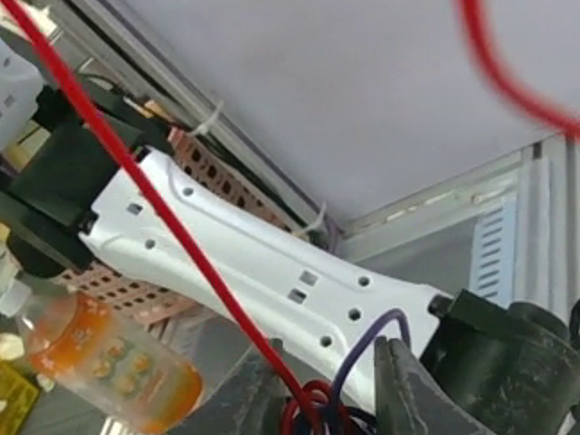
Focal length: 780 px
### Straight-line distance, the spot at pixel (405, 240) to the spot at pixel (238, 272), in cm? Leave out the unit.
32.3

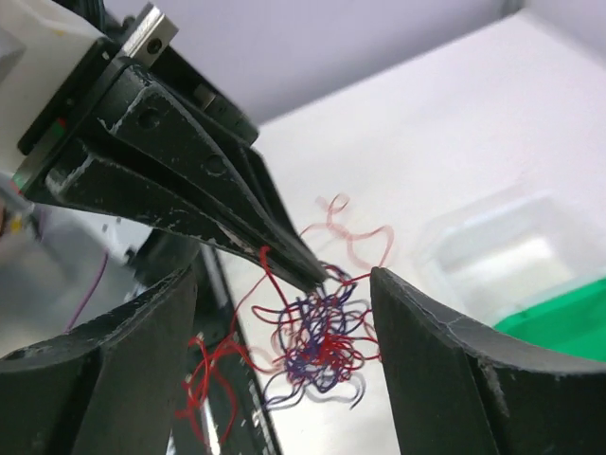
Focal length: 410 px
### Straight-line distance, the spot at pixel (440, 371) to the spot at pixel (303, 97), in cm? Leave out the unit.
78.1

